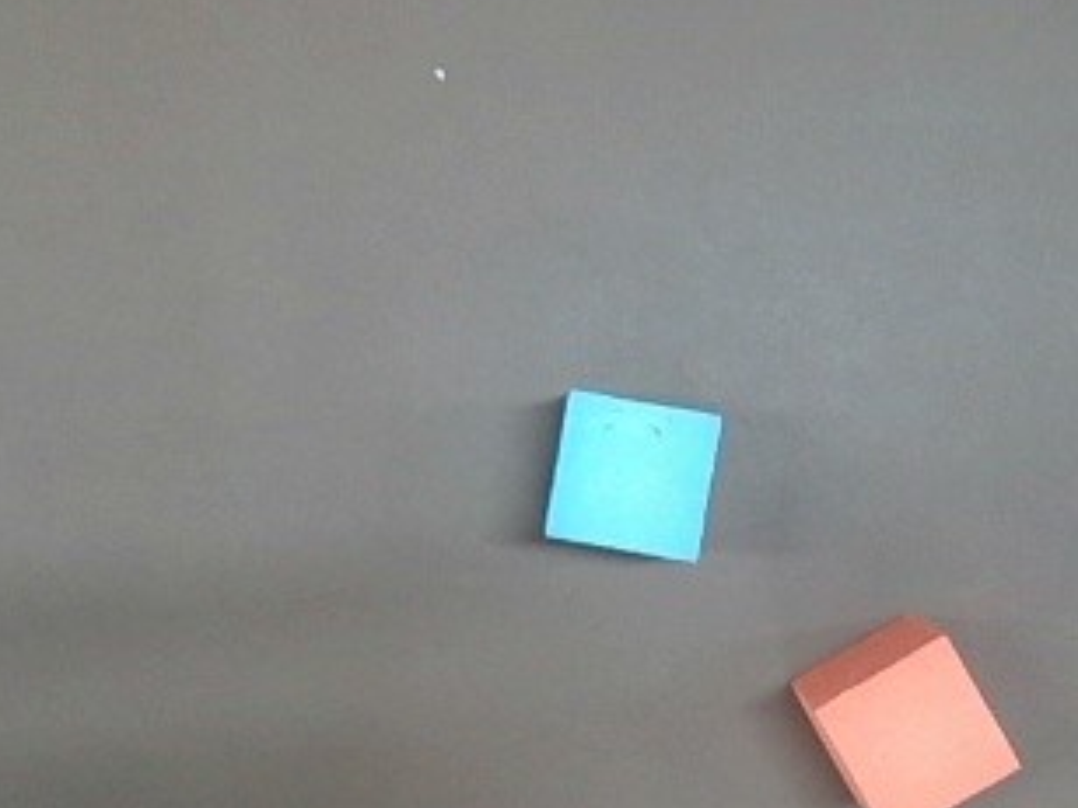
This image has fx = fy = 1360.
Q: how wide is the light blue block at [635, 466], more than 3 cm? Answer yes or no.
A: Yes.
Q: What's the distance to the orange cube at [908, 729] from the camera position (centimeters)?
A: 53.5 cm.
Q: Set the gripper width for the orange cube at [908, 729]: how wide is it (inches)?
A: 2.5 in.
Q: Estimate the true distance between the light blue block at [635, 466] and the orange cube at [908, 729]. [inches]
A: 5.9 in.
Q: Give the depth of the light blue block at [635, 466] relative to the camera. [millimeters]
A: 534 mm.
